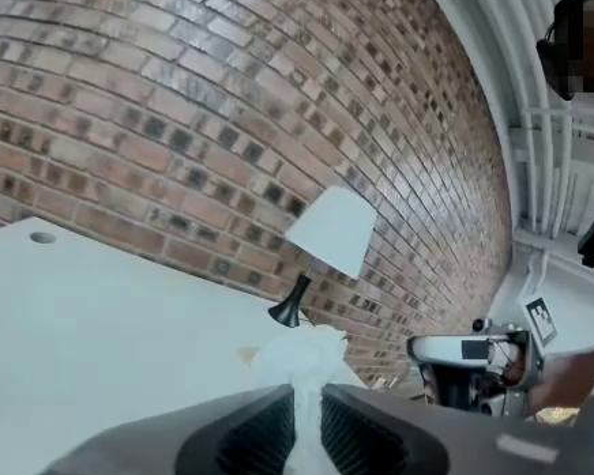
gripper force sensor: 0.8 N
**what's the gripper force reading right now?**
0.8 N

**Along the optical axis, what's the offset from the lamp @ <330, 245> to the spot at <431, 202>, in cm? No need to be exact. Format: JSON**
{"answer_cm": 44}

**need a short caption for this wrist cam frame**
Table lamp beside a brick wall

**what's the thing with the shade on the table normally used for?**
lighting up a room or desk

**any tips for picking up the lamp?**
Grip it by the dark base rather than the shade, and keep it upright.

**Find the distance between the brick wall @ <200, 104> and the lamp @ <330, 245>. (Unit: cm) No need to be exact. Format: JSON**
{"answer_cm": 45}

